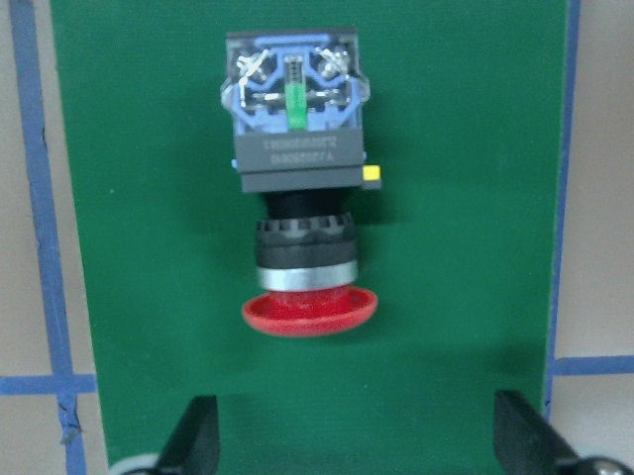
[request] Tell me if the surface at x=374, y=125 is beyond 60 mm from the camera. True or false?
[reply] True.
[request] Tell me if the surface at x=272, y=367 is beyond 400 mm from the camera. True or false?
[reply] False.
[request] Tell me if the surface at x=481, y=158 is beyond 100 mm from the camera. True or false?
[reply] True.
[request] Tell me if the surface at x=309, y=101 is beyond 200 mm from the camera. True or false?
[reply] False.
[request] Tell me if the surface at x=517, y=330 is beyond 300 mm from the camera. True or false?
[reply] False.
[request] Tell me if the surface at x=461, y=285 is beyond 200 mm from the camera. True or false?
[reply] False.
